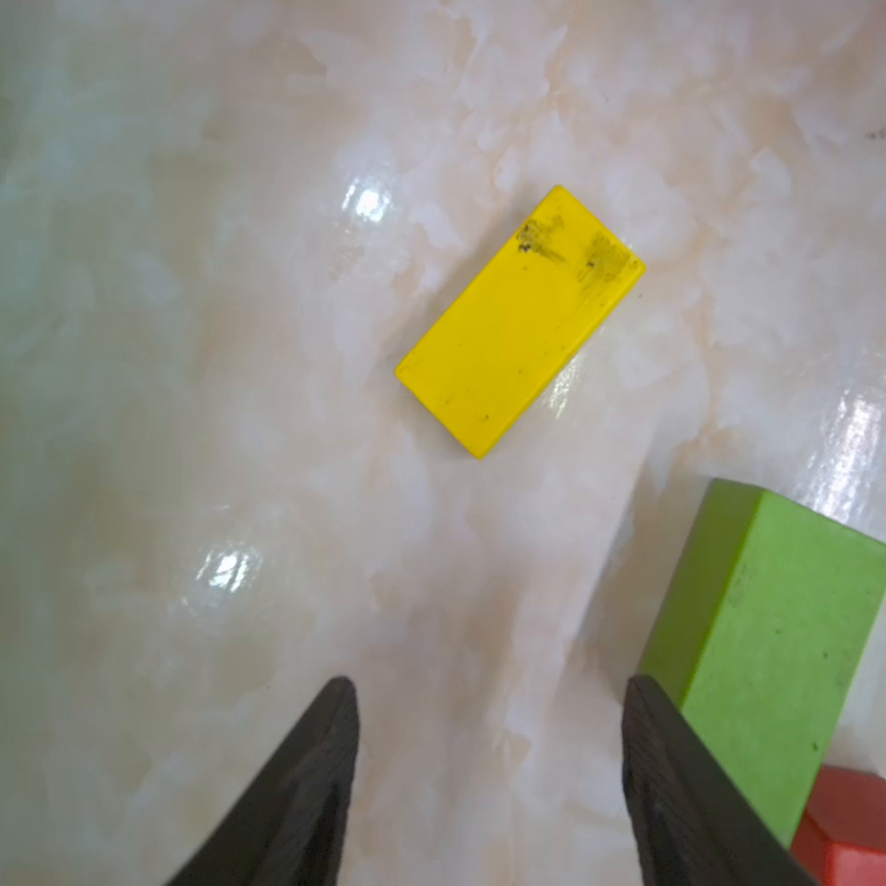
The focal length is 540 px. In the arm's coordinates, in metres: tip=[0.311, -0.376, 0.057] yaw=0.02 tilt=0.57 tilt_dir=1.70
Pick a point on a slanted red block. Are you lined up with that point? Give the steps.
Slanted red block: at (868, 840)
Where the gripper would land: (508, 623)
Error right in the image ≈ 0.072 m
Error up in the image ≈ -0.030 m
Image right, in the arm's axes = (cos(yaw), sin(yaw)) = (cos(0.02), sin(0.02)) = (1.000, 0.020)
Image up, in the arm's axes = (-sin(yaw), cos(yaw)) = (-0.020, 1.000)
Move = error right × image right + error up × image up = 0.072 × (1.000, 0.020) + (-0.030) × (-0.020, 1.000) = (0.073, -0.029) m
New position = tip + move = (0.311, -0.376) + (0.073, -0.029) = (0.384, -0.405) m
Length of the move = √(0.073² + (-0.029)²) = 0.079 m
Lined up (within 0.02 m)? 0.079 ≥ 0.02, so no
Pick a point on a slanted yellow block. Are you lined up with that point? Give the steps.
Slanted yellow block: at (501, 342)
Where the gripper would land: (508, 623)
Error right in the image ≈ 0.000 m
Error up in the image ≈ 0.066 m
Image right, in the arm's axes = (cos(yaw), sin(yaw)) = (cos(0.02), sin(0.02)) = (1.000, 0.020)
Image up, in the arm's axes = (-sin(yaw), cos(yaw)) = (-0.020, 1.000)
Move = error right × image right + error up × image up = 0.000 × (1.000, 0.020) + 0.066 × (-0.020, 1.000) = (-0.001, 0.066) m
New position = tip + move = (0.311, -0.376) + (-0.001, 0.066) = (0.310, -0.310) m
Length of the move = √((-0.001)² + 0.066²) = 0.066 m
Lined up (within 0.02 m)? 0.066 ≥ 0.02, so no
